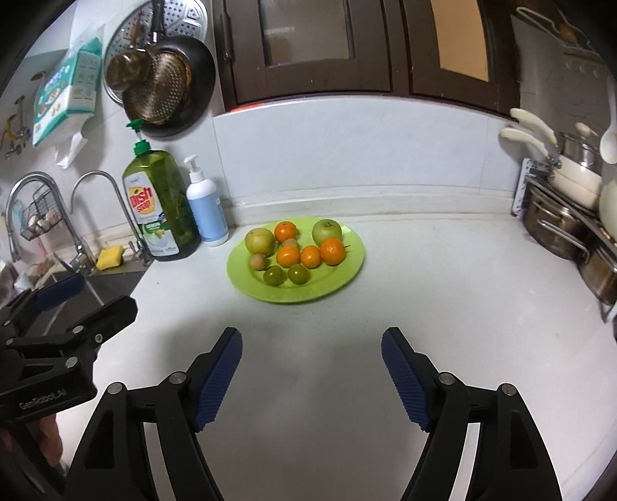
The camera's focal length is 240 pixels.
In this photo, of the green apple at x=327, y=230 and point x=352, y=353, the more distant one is the green apple at x=327, y=230.
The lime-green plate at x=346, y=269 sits 337 mm from the camera.
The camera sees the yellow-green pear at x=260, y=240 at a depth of 373 mm.
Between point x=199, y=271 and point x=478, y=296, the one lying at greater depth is point x=199, y=271.
